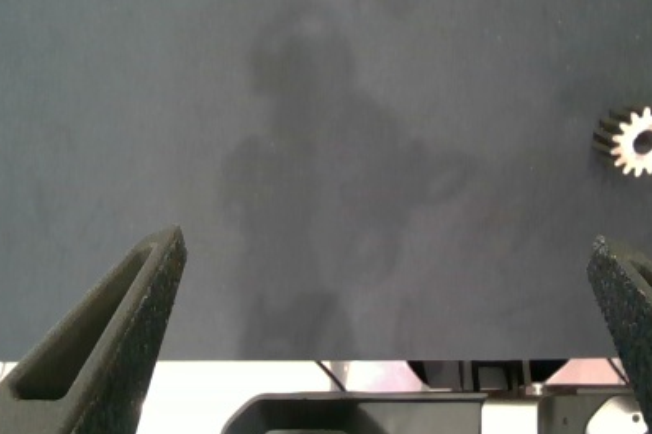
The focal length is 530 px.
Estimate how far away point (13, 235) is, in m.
0.36
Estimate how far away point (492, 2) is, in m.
0.32
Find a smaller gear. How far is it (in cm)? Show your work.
Location: (634, 140)
Edges: (633, 108), (640, 175)
Size in pixels = √((640 − 633)² + (175 − 108)²) = 67 px
True size ≈ 4.2 cm
Depth = focal length × true size / size in pixels = 530 × 4.2 / 67 = 33.2 cm
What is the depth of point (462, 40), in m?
0.32
